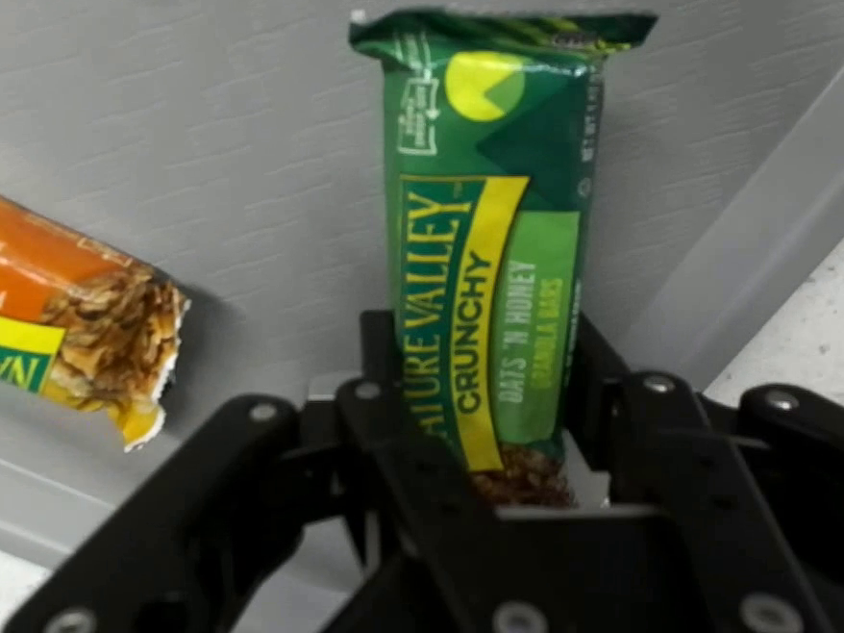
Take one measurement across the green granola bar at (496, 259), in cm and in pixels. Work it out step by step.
True span: about 9.3 cm
Edges: (490, 488), (503, 14)
Span in the image = sqrt((503 - 490)^2 + (488 - 14)^2) = 474 px
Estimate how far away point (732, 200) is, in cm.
18.3
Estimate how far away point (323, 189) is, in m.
0.185
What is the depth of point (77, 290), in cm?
17.3
